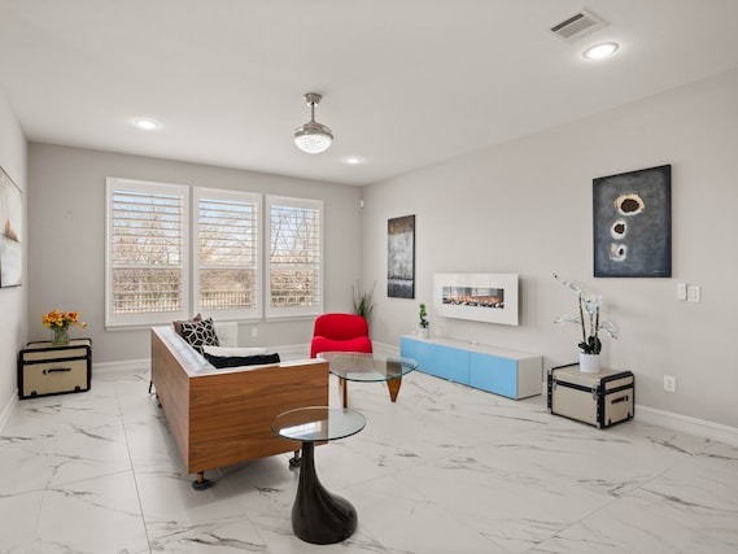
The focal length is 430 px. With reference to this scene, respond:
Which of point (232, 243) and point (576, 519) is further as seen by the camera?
point (232, 243)

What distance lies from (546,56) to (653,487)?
2721 millimetres

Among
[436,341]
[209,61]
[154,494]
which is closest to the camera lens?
[154,494]

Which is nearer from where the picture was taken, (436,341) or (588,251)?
(588,251)

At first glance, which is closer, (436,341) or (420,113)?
(420,113)

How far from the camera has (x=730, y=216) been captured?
313 centimetres

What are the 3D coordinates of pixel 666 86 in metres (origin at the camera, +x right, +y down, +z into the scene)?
(2.27, -1.46, 3.36)

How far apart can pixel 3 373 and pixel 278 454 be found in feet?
8.17

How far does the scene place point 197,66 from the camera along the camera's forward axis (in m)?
2.95

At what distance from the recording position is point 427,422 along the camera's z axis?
3.49 meters

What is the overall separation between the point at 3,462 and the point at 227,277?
132 inches

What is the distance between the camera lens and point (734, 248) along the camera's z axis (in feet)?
10.2

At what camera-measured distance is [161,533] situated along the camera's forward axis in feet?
6.37

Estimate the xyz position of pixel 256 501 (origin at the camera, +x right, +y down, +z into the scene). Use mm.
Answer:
(-602, 1192, 2243)

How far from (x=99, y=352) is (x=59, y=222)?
1547 millimetres

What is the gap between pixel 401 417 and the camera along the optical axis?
3597 millimetres

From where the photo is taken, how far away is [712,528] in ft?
6.97

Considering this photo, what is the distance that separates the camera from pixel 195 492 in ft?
7.59

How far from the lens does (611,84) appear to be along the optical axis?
10.8 ft

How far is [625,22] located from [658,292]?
2.04 m

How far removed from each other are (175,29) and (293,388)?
2.24 m

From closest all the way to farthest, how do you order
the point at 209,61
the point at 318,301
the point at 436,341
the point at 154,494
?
1. the point at 154,494
2. the point at 209,61
3. the point at 436,341
4. the point at 318,301

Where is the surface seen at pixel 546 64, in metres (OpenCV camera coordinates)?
(1.21, -1.46, 2.97)
